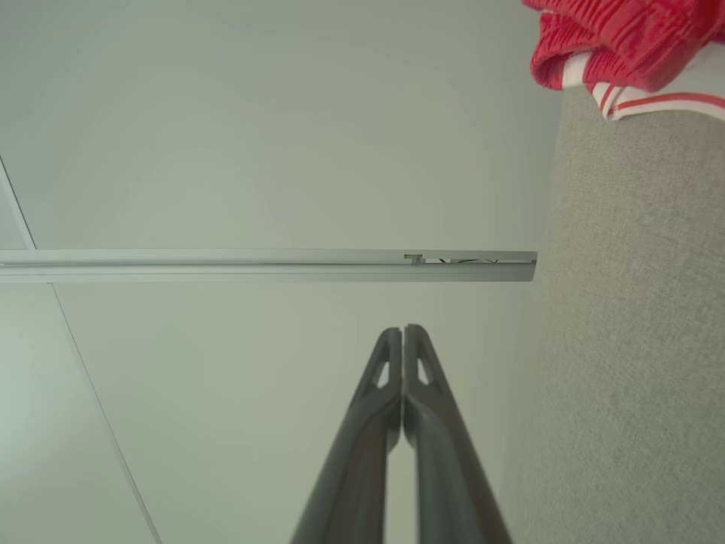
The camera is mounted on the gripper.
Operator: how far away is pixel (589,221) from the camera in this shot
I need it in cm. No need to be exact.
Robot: 27
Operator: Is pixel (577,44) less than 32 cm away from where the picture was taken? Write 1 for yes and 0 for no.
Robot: 1
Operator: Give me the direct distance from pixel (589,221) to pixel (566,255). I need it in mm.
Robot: 46
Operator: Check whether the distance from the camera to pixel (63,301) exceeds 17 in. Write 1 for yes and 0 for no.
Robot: 1
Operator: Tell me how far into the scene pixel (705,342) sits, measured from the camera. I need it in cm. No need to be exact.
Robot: 15
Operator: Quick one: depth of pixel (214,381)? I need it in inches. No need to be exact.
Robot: 36
